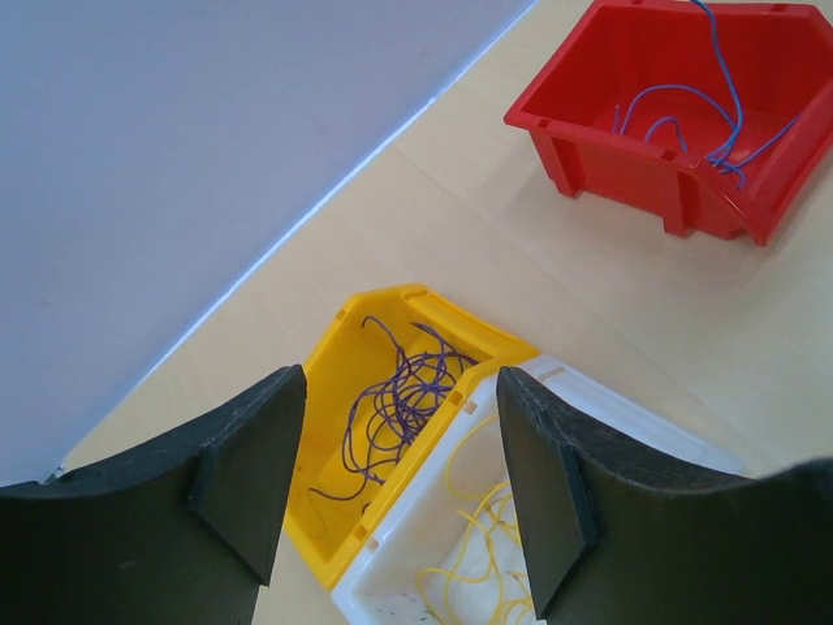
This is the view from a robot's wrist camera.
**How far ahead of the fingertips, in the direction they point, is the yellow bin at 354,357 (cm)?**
12.7cm

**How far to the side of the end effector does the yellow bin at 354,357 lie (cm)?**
4.0cm to the left

